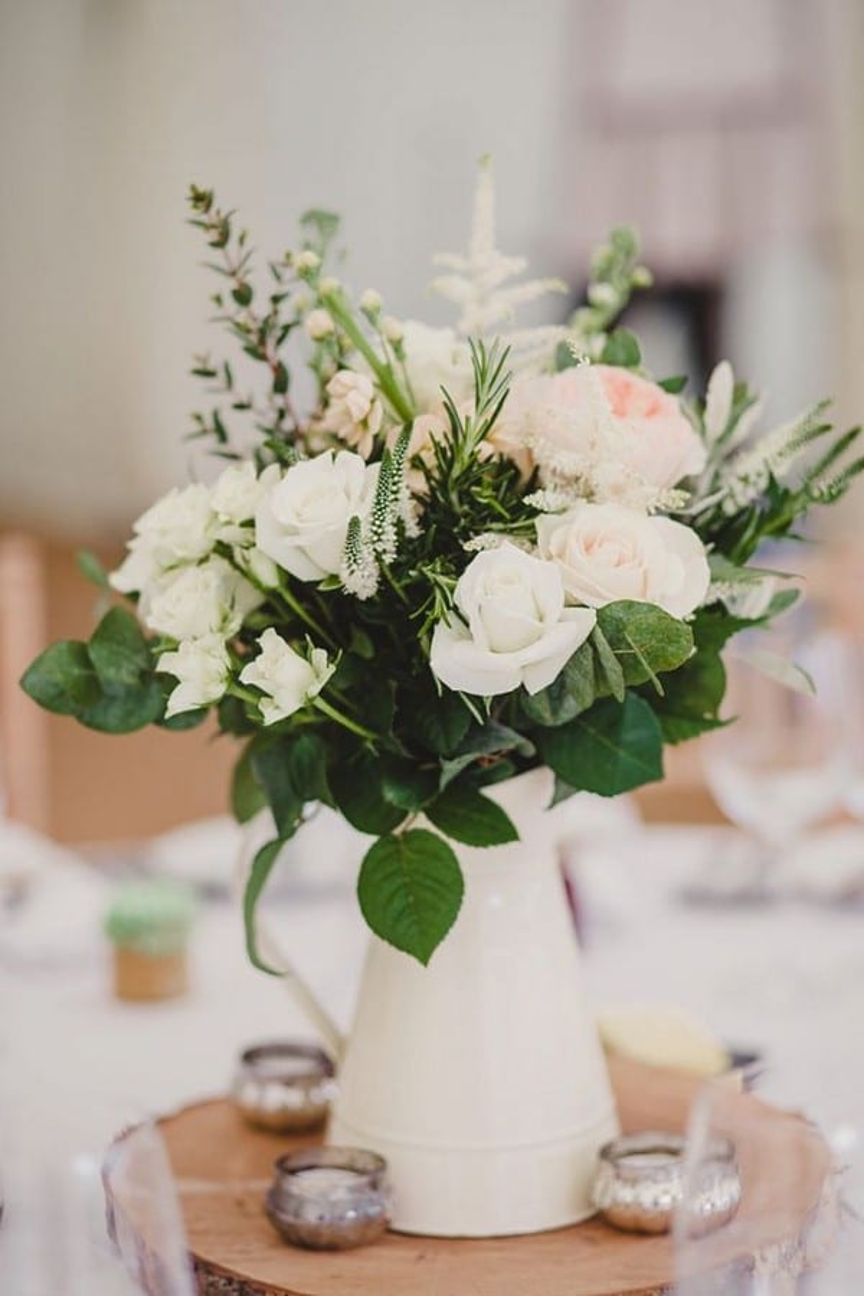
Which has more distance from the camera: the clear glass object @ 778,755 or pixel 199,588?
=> clear glass object @ 778,755
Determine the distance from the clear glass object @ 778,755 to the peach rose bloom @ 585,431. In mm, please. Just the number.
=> 635
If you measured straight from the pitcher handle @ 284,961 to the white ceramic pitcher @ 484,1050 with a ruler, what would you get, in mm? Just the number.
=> 116
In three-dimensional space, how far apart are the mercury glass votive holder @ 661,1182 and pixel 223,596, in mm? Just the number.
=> 336
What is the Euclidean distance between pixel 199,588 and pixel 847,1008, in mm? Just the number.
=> 611
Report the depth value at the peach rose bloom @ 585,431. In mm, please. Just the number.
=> 1041
